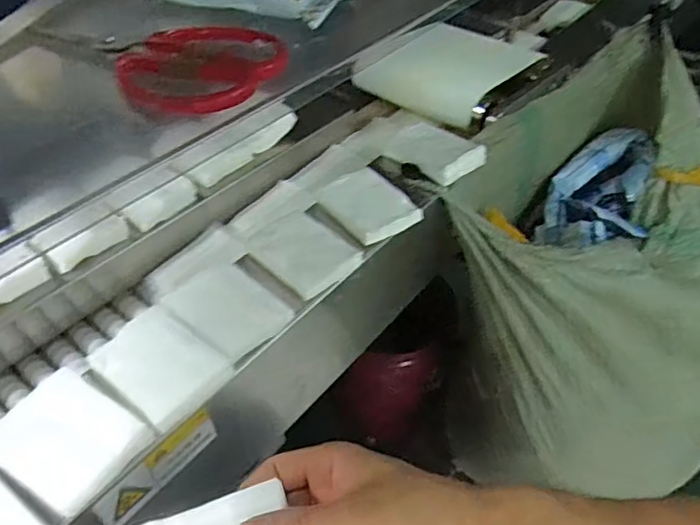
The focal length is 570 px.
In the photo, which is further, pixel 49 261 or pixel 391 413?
pixel 391 413

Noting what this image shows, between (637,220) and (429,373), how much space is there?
489mm

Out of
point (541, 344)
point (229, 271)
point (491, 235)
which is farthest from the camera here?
point (541, 344)

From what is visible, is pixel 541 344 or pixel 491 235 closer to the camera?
pixel 491 235

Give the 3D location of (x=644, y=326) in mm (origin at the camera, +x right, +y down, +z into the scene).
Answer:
(399, 87, 769)

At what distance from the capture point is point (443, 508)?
0.315 meters

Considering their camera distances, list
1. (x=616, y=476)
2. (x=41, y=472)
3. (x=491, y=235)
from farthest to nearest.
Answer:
(x=616, y=476)
(x=491, y=235)
(x=41, y=472)

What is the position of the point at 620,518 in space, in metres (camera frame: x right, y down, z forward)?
(0.171, 0.162, 0.359)

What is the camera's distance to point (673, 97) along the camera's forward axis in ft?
3.068

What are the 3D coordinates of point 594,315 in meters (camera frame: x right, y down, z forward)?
(0.323, 0.070, 0.750)

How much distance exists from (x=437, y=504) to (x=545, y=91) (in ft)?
2.096

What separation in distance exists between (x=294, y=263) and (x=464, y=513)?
10.68 inches

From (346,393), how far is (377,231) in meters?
0.779

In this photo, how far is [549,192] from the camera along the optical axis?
0.950 metres

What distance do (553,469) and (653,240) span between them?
0.406 meters

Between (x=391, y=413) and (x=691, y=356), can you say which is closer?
(x=691, y=356)

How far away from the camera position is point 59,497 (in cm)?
37.6

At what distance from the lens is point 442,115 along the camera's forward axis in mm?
784

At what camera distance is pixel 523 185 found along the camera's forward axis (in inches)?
33.08

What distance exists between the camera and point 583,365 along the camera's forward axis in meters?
0.793

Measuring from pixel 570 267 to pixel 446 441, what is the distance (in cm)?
60.5

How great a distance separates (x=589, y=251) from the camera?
2.332 feet

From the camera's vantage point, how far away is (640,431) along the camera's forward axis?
88.1cm
